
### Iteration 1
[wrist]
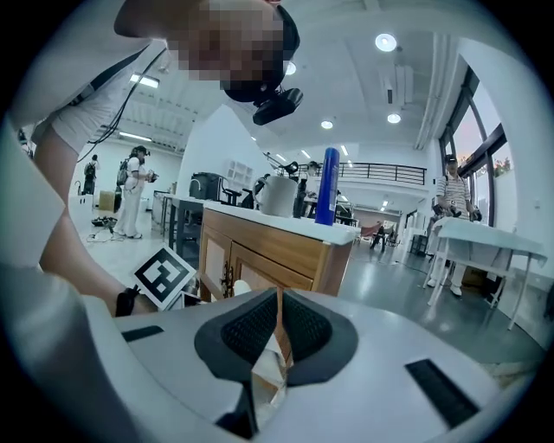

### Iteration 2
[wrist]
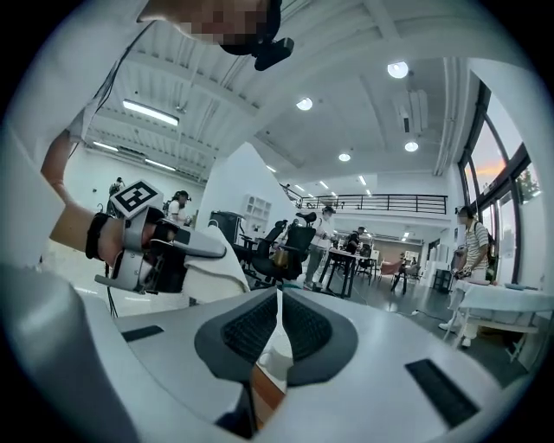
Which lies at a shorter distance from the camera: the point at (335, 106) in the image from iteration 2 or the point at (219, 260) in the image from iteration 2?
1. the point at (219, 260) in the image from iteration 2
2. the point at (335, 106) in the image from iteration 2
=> 1
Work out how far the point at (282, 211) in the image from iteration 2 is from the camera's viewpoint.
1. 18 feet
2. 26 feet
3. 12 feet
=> 1
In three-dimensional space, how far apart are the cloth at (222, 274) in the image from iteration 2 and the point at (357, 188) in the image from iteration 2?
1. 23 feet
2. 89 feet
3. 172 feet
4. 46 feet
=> 1
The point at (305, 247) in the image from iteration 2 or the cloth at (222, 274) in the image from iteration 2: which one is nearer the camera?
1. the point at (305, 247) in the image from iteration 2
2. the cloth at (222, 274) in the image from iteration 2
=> 2
